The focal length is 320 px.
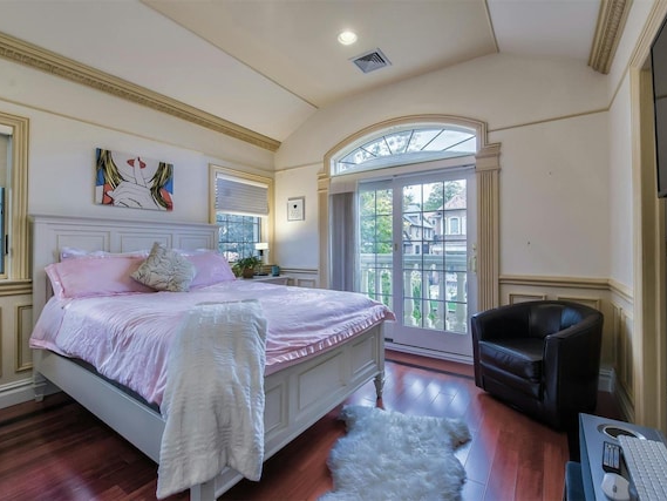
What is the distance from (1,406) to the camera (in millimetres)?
2477

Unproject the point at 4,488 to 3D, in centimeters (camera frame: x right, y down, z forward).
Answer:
(-163, 118, 165)

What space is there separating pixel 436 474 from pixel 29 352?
3.13 meters

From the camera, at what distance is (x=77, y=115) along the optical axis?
9.55ft

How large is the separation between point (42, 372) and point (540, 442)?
3.51 metres

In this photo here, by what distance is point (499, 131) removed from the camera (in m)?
3.07

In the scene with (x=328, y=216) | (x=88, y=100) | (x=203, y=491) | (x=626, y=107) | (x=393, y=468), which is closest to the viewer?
(x=203, y=491)

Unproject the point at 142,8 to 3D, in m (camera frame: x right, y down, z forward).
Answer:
(-1.50, -1.90, 2.58)

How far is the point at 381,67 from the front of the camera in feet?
11.2

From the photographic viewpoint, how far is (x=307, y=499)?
1510mm

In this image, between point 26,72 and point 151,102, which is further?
point 151,102

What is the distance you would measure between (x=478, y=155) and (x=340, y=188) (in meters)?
1.64

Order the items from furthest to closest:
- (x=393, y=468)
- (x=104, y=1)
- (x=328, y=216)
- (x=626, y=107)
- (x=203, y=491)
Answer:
1. (x=328, y=216)
2. (x=104, y=1)
3. (x=626, y=107)
4. (x=393, y=468)
5. (x=203, y=491)

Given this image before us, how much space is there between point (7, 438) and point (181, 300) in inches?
51.0

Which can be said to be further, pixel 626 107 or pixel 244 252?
pixel 244 252

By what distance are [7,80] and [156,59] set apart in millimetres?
1085

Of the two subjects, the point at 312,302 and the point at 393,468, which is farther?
the point at 312,302

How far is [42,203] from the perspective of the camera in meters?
2.73

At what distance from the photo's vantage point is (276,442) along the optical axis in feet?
5.29

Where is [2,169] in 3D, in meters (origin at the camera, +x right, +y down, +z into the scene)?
(-2.58, -0.63, 2.60)

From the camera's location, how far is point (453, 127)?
11.1 feet

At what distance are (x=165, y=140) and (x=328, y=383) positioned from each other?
10.2 ft

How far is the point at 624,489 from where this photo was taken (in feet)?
2.93
